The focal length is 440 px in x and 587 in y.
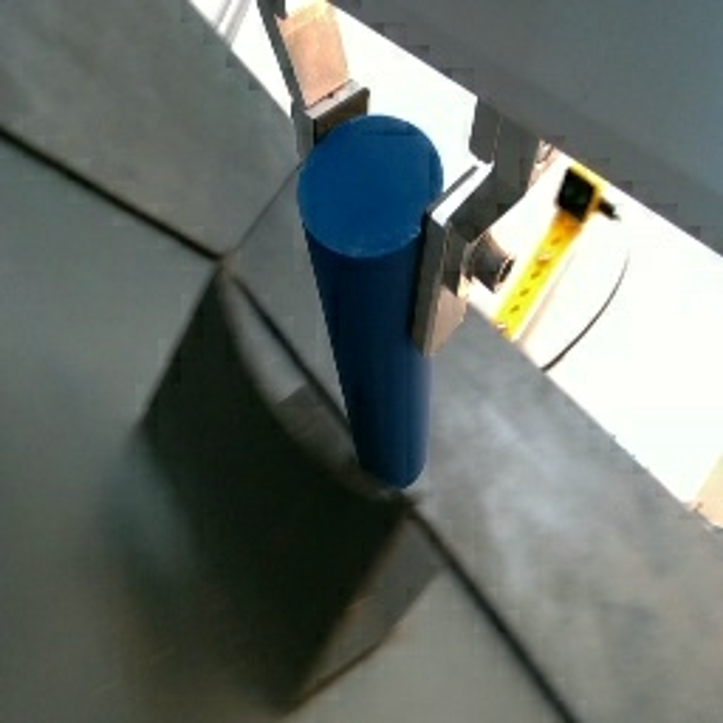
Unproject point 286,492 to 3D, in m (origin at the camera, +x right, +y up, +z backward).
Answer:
(-0.024, -0.035, -0.160)

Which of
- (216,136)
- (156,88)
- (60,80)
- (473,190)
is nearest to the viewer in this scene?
(473,190)

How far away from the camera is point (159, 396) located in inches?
7.95

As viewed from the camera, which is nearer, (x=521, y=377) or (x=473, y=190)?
(x=473, y=190)

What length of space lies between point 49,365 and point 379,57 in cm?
70.2

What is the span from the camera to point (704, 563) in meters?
0.360

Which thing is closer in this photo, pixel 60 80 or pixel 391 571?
pixel 391 571

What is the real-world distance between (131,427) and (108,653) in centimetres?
9.2

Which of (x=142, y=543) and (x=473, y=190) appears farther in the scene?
(x=142, y=543)

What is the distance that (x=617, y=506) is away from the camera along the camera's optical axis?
0.380 meters

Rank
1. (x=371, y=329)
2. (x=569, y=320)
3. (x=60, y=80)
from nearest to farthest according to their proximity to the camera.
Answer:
(x=371, y=329)
(x=60, y=80)
(x=569, y=320)

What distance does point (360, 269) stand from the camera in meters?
0.114

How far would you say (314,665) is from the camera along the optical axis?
14.8cm

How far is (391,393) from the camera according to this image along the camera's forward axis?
0.514 feet

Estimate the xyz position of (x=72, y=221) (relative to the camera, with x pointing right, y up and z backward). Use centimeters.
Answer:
(-20.2, 7.7, -31.4)

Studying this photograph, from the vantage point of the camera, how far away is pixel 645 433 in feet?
1.535

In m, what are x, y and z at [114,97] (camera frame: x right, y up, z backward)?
(-0.217, 0.183, -0.399)

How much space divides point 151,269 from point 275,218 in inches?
9.29

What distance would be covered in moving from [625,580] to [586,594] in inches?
1.44

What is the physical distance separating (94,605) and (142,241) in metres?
0.310

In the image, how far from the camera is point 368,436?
0.606 feet

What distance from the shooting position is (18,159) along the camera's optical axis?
32.4 cm

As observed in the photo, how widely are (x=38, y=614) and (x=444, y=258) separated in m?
0.129
